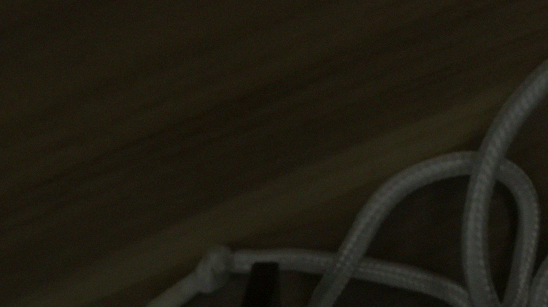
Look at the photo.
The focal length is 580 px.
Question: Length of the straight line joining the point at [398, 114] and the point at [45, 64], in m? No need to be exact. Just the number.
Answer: 0.10

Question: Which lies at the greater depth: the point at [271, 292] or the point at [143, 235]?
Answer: point at [143, 235]

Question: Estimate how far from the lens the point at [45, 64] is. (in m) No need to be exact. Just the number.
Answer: 0.16

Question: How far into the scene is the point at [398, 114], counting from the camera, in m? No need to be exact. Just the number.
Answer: 0.17

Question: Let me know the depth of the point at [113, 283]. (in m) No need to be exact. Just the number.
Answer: 0.18

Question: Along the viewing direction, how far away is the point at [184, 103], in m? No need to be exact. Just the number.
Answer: 0.16

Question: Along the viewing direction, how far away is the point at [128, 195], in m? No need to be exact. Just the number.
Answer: 0.17

